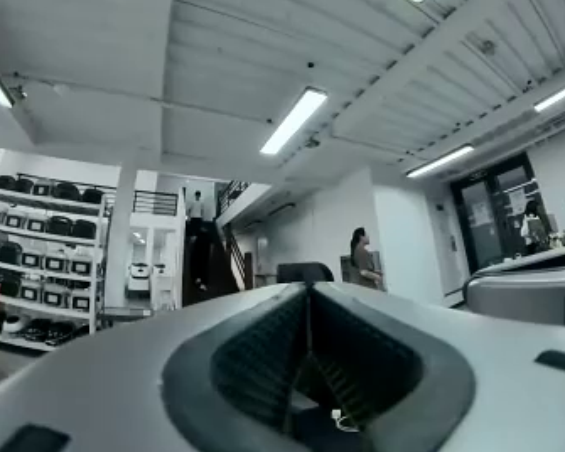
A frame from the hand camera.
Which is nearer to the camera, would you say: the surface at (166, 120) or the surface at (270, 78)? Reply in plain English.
The surface at (270, 78), it seems.

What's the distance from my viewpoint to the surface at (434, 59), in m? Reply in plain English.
About 1.55 meters.

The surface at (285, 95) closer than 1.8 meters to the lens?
No

